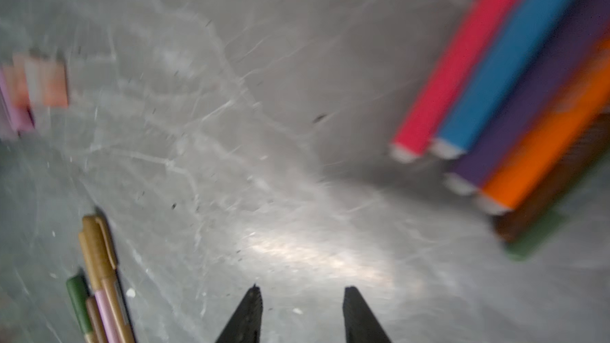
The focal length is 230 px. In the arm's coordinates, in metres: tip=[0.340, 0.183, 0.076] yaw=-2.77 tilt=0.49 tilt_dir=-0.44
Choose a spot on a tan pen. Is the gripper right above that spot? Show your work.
Tan pen: pixel (102, 340)
Spot straight below the gripper: (330, 236)
Offset right in the picture ~ -0.235 m
Offset up in the picture ~ -0.133 m
Picture right, in the arm's axes = (cos(yaw), sin(yaw)) = (cos(-2.77), sin(-2.77)) = (-0.932, -0.363)
Picture up, in the arm's axes = (-sin(yaw), cos(yaw)) = (0.363, -0.932)
Move = offset right * picture right + offset up * picture up = -0.235 * (-0.932, -0.363) + (-0.133) * (0.363, -0.932) = (0.171, 0.209) m
Goal = tip + move = (0.340, 0.183) + (0.171, 0.209) = (0.511, 0.392) m
Distance to move = sqrt(0.171**2 + 0.209**2) = 0.270 m
Lined up (within 0.02 m)? 0.270 >= 0.02, so no
